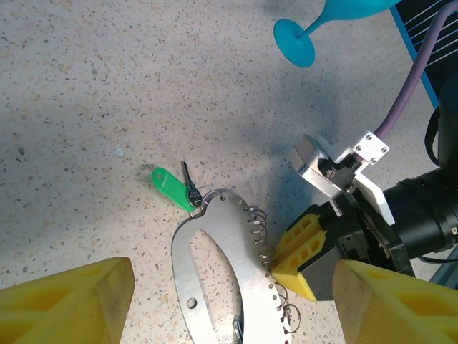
<question>What are the coordinates, in millimetres, of the green tag in a camera-centered frame with axes x right, y down, z forward?</question>
<answer>(-50, 9, 225)</answer>
<question>camera frame is x right, y down, z forward. where is the small silver key, in millimetres?</question>
<answer>(-29, 22, 239)</answer>
